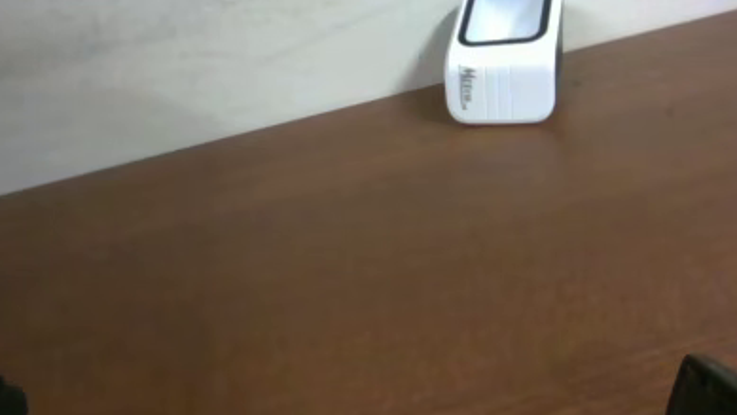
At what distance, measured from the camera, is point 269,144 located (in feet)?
1.943

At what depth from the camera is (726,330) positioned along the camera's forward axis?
0.312m

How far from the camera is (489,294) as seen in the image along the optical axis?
363 millimetres

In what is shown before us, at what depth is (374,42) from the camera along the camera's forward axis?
60.5cm

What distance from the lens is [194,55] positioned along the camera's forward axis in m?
0.584

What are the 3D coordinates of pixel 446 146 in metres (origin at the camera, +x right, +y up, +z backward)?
(0.064, 0.051, -0.521)

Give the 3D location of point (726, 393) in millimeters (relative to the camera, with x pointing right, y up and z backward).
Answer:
(47, -24, -84)

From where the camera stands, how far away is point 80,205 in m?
0.561

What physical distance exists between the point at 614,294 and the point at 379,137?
0.270 metres

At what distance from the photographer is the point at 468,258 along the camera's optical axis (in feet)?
1.293

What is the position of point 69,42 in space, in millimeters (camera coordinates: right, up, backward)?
(-284, 156, -559)

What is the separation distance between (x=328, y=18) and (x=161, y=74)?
17.2cm

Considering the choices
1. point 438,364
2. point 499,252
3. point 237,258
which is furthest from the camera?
point 237,258

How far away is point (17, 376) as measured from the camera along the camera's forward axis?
0.376 meters

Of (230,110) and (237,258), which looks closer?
(237,258)

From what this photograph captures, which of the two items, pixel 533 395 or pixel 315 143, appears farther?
pixel 315 143

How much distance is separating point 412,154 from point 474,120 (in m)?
0.065

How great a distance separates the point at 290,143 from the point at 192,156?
0.103 meters

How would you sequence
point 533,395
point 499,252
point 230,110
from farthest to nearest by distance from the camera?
point 230,110 > point 499,252 > point 533,395

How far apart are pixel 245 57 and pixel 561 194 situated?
1.083ft

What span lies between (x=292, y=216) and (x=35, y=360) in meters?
0.202

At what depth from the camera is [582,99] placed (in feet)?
1.781

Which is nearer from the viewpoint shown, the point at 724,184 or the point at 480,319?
the point at 480,319
